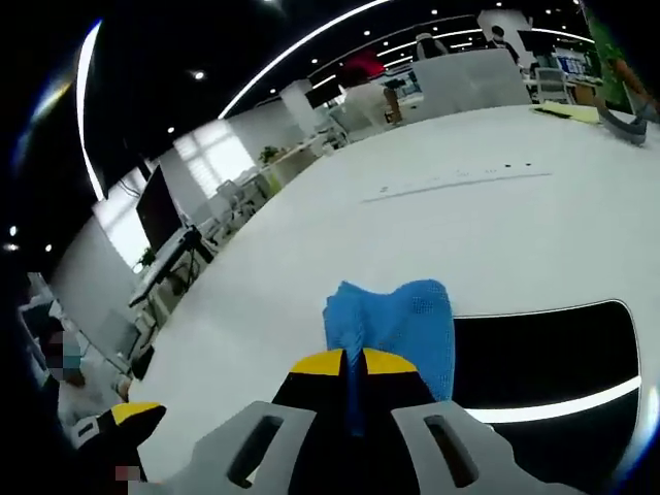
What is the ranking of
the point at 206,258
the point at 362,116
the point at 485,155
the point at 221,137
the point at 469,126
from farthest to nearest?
the point at 221,137 > the point at 362,116 > the point at 206,258 > the point at 469,126 > the point at 485,155

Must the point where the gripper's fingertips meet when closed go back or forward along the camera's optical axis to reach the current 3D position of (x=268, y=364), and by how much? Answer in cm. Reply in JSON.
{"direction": "forward", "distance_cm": 4.4}

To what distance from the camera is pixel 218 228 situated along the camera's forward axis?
135.23 inches

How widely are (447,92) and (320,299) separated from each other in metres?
0.884

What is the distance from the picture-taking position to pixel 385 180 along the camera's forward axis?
1.180 ft

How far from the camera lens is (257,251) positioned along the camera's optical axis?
39.8cm

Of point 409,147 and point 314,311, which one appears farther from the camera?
point 409,147

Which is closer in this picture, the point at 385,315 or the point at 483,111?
the point at 385,315

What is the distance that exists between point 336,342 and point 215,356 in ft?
0.649

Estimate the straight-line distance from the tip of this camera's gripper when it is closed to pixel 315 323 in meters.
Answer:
0.071

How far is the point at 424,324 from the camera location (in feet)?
0.365

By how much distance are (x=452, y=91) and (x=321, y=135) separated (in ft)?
11.018

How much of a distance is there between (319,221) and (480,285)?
0.902ft

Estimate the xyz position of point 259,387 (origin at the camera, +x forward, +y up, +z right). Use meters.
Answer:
(0.155, -0.119, -0.074)

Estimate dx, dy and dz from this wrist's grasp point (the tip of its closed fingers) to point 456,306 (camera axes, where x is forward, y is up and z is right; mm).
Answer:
(7, 18, 68)

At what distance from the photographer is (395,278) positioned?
18.4 centimetres

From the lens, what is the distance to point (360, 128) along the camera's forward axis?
1.584 meters

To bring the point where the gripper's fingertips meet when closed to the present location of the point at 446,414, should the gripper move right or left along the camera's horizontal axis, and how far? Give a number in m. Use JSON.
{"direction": "right", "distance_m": 0.022}

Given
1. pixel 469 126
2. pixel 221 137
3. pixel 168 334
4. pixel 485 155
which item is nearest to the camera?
pixel 485 155

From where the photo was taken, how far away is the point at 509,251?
0.139 m

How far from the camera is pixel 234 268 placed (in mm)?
393

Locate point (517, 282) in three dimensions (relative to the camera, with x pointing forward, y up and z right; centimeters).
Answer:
(11.8, -2.1, 12.5)

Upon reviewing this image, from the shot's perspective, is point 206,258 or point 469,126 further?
point 206,258

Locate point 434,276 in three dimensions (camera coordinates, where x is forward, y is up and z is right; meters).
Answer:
(0.164, -0.019, 0.074)

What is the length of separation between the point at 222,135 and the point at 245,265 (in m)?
4.999

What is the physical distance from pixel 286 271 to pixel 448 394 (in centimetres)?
24.3

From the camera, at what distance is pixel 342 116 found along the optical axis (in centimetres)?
155.7
